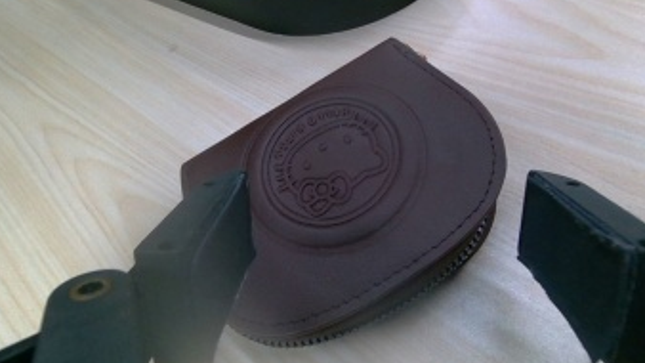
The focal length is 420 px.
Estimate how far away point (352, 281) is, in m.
0.120
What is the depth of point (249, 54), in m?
0.225
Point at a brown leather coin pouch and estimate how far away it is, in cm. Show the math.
Location: (373, 159)
Endpoints: (289, 101), (409, 299)
Apparent span = sqrt((409 - 289)^2 + (299 - 101)^2) = 232 px
Real span: about 8.2 cm
Depth = focal length * real span / apparent span = 420 * 8.2 / 232 = 14.8 cm
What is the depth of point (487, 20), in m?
0.202
